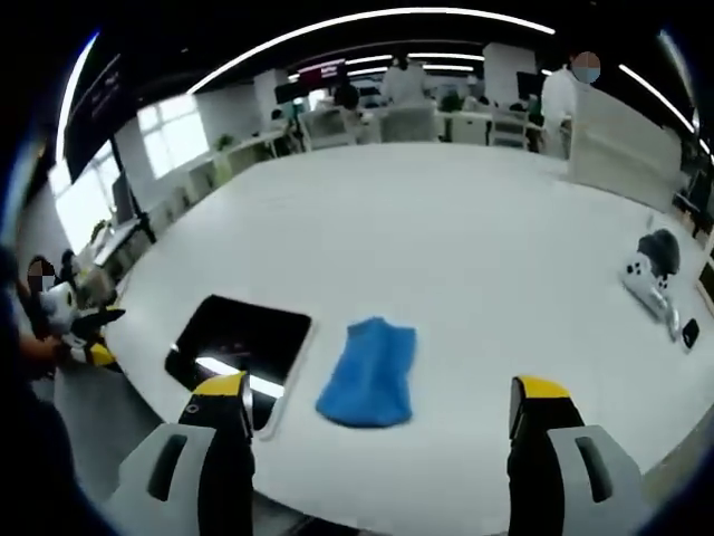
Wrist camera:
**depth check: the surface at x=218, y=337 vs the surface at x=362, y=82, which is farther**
surface at x=362, y=82

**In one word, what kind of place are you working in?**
Office

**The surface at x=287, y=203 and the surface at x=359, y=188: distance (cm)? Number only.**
19.9

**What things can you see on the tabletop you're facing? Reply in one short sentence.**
I can see a blue cloth, a flat device with a dark glossy surface, and some white and black items off to the right.

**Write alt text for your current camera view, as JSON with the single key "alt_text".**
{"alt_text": "Wide-angle robot view of a blue cloth and a dark-screened tablet-like device on a white table, with two yellow-tipped grippers in front and people in the background."}

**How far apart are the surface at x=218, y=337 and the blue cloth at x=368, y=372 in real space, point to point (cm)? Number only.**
22.7

